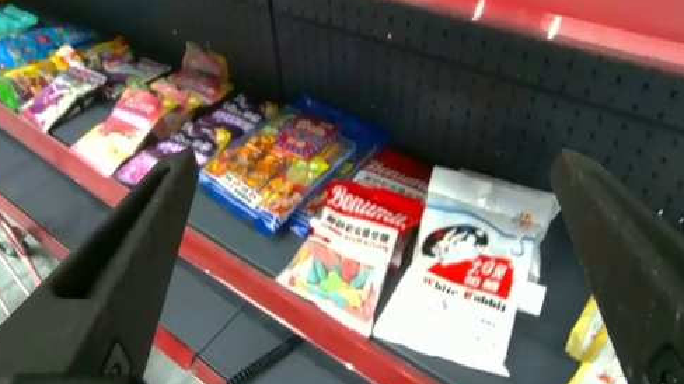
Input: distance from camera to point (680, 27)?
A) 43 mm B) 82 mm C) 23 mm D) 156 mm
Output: D
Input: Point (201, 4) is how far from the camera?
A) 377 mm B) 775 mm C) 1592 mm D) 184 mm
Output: B
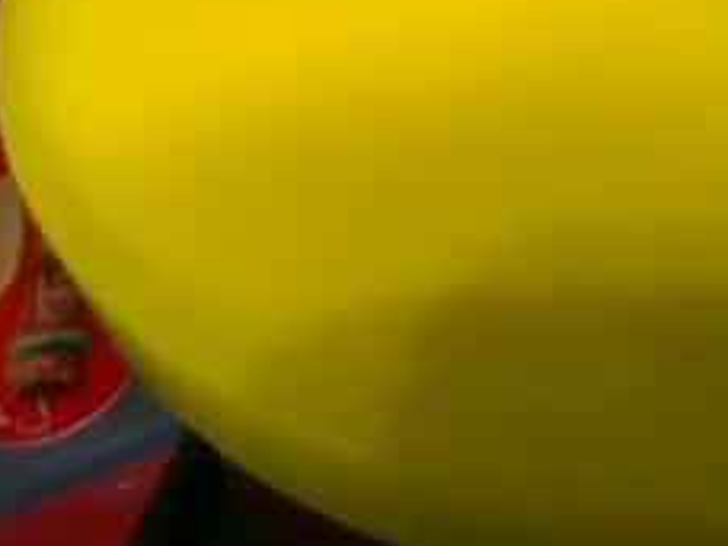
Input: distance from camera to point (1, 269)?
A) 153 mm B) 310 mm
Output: B
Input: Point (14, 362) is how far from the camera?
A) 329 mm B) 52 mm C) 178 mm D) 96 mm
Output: A
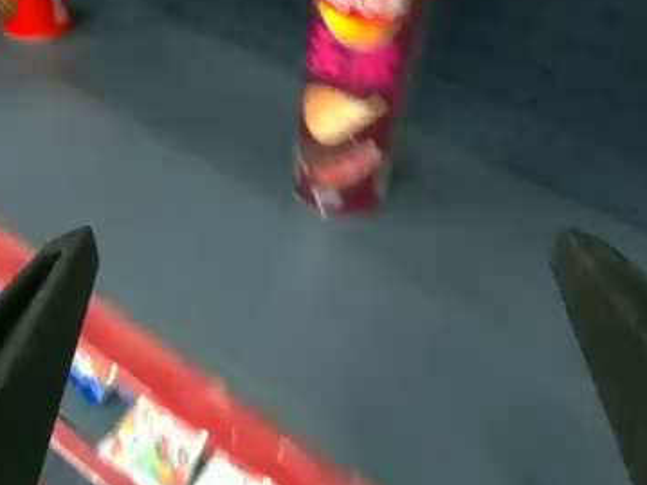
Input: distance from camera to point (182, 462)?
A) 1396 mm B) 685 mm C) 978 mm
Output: B
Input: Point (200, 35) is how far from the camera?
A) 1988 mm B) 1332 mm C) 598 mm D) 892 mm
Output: C
